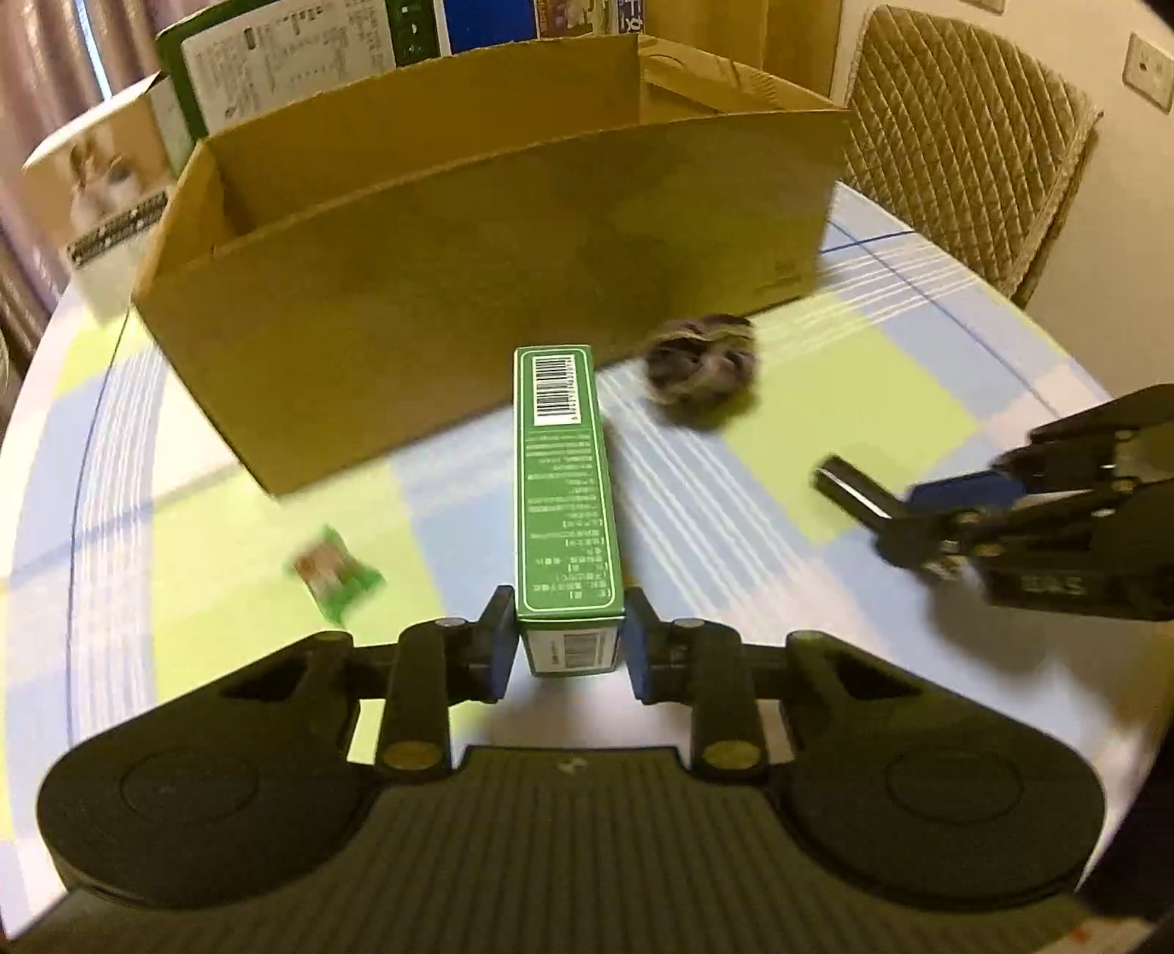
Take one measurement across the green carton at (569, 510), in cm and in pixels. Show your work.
True size ~ 2.9 cm
Edges: (515, 513), (614, 508)
Size in the image = sqrt((614 - 515)**2 + (513 - 508)**2) = 99 px
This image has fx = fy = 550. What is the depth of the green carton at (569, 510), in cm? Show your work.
Depth = focal length * true size / size in the image = 550 * 2.9 / 99 = 16.1 cm
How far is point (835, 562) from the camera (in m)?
0.211
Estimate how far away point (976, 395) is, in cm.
26.5
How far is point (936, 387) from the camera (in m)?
0.270
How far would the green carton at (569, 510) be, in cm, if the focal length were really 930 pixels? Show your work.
Depth = focal length * true size / size in the image = 930 * 2.9 / 99 = 27.2 cm
